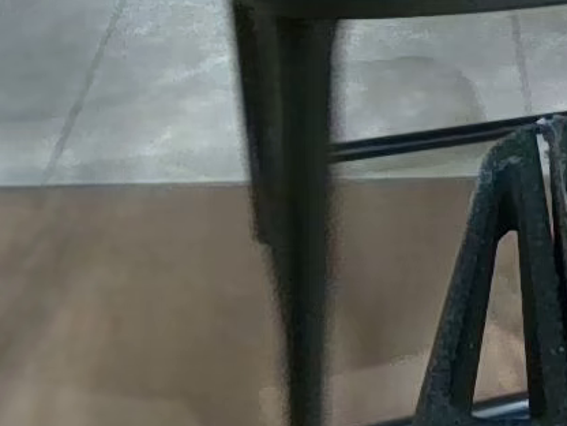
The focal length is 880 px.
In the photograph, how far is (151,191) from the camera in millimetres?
1115

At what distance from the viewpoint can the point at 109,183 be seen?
1135mm

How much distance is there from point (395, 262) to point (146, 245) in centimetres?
28.4

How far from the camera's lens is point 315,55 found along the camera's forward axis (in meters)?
0.472

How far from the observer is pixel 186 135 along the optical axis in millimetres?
1181

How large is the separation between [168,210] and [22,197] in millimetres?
179

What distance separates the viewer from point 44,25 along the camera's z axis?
1.392 m

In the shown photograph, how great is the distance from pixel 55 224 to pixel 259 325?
292 mm

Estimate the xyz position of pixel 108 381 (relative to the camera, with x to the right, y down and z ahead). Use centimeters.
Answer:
(-16.5, 16.6, 93.6)

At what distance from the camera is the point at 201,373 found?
923mm

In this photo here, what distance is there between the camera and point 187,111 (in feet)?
3.978

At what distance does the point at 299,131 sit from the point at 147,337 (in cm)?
51.4

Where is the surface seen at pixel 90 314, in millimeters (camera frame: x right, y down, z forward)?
(-195, 106, 999)

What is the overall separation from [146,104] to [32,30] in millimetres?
262

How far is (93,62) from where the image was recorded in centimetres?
131.4

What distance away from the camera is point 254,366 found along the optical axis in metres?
0.921

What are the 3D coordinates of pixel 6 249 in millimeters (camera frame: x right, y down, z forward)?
(-300, 40, 1080)
